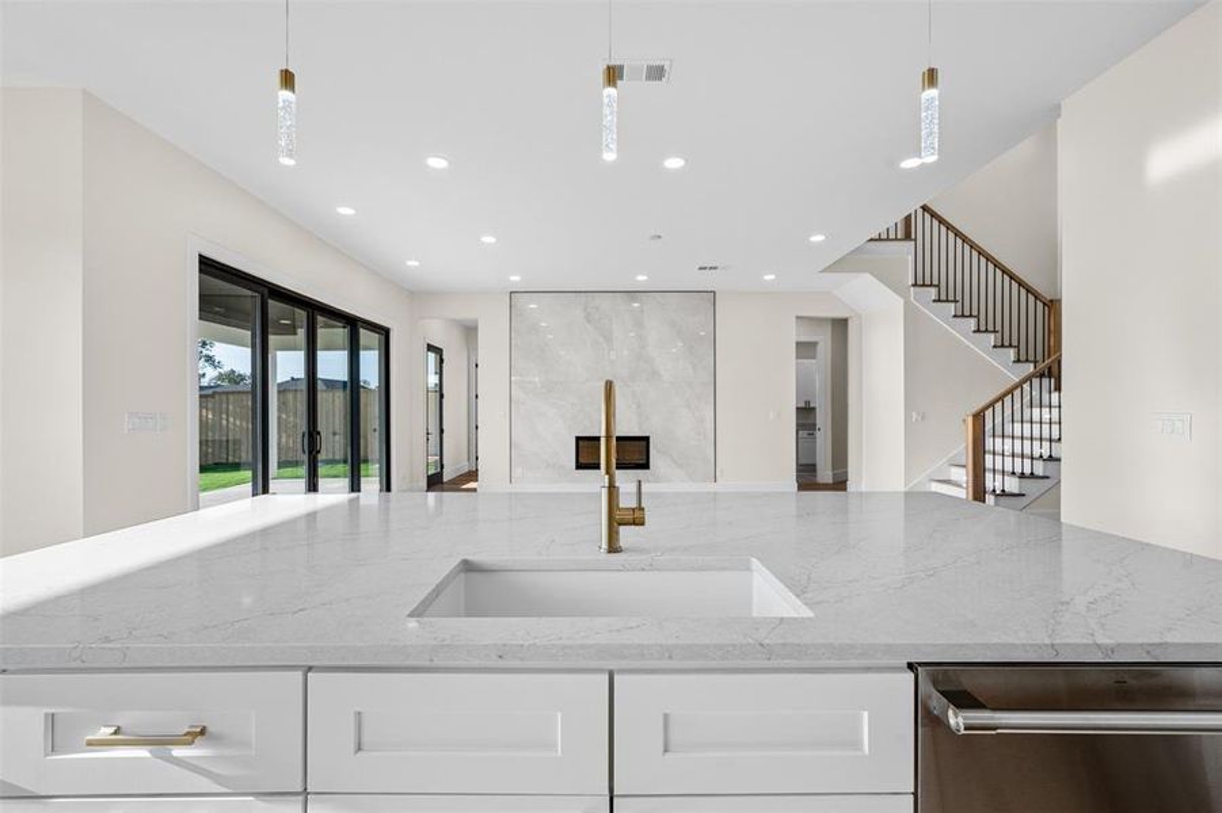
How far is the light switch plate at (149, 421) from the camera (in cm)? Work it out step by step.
Edge pixels: (125, 422), (168, 422)
Real size ≈ 24.0 cm
Size in pixels = 168 - 125 = 43 px
Focal length ≈ 620 px
Depth = focal length × real size / size in pixels = 620 × 24.0 / 43 = 346.0 cm
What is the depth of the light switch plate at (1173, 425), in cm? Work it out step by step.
Edge pixels: (1155, 423), (1192, 423)
Real size ≈ 15.6 cm
Size in pixels = 1192 - 1155 = 37 px
Depth = focal length × real size / size in pixels = 620 × 15.6 / 37 = 261.4 cm
